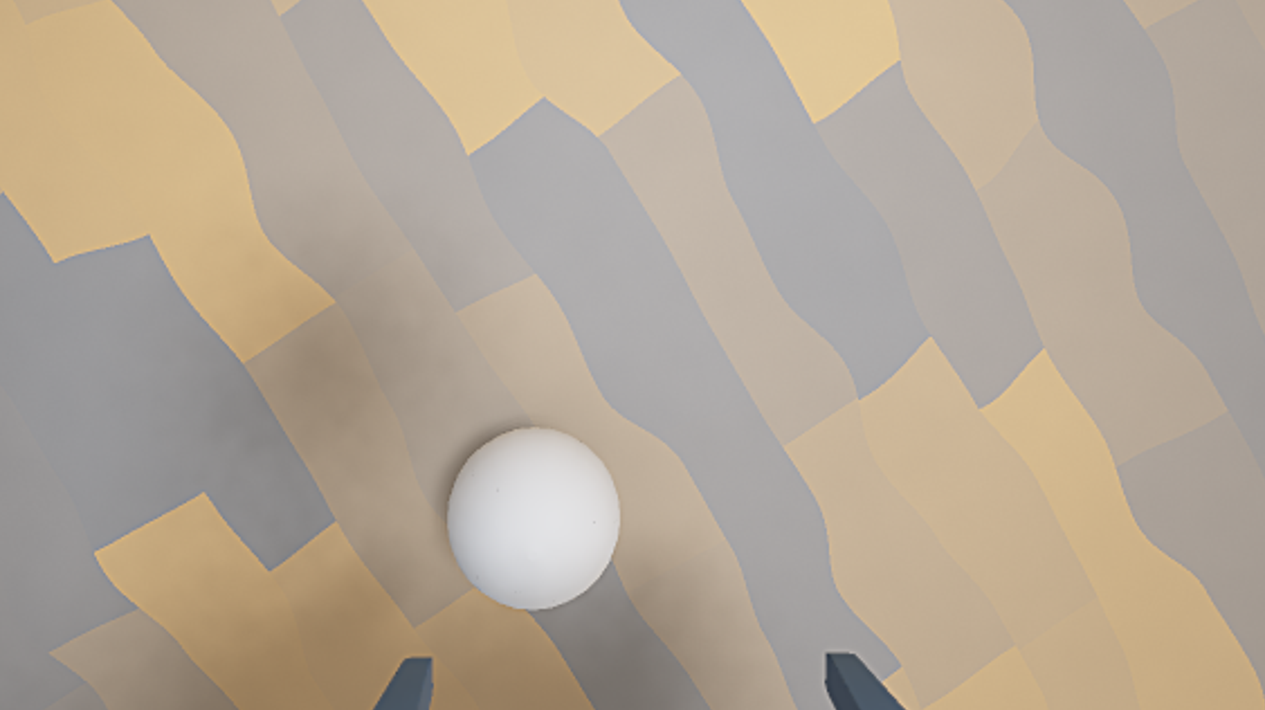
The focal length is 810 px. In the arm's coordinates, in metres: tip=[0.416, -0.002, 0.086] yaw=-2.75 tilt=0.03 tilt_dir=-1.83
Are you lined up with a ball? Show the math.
Ball: pixel (533, 517)
Where the gripper would land: (604, 517)
Offset right in the image ≈ -0.016 m
Offset up in the image ≈ 0.003 m
Image right, in the arm's axes = (cos(yaw), sin(yaw)) = (cos(-2.75), sin(-2.75)) = (-0.924, -0.382)
Image up, in the arm's axes = (-sin(yaw), cos(yaw)) = (0.382, -0.924)
Move = offset right × image right + offset up × image up = -0.016 × (-0.924, -0.382) + 0.003 × (0.382, -0.924) = (0.016, 0.003) m
Goal = tip + move = (0.416, -0.002) + (0.016, 0.003) = (0.432, 0.001) m
Distance to move = √(0.016² + 0.003²) = 0.016 m
Lined up (within 0.02 m)? 0.016 < 0.02, so yes
